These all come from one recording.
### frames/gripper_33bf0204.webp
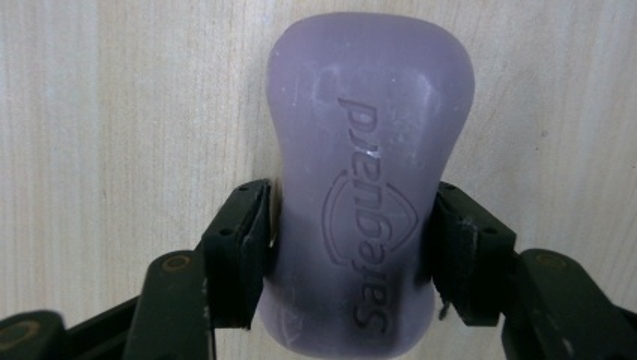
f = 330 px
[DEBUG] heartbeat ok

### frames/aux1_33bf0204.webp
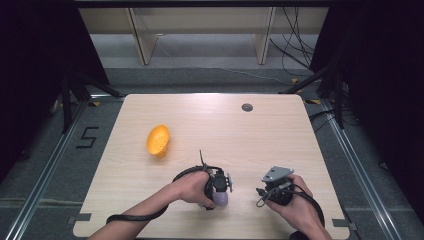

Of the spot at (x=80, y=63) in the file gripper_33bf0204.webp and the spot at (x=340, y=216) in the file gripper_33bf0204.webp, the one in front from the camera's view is the spot at (x=340, y=216) in the file gripper_33bf0204.webp.
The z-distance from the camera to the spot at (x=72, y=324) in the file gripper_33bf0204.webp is 4.6 in.
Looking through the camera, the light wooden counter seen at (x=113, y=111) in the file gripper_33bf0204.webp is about 4.0 in away.
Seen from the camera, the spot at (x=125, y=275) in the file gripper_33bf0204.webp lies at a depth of 4.5 in.
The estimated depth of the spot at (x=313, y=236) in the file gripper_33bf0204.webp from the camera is 2.9 in.
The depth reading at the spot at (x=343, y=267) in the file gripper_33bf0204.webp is 2.8 in.
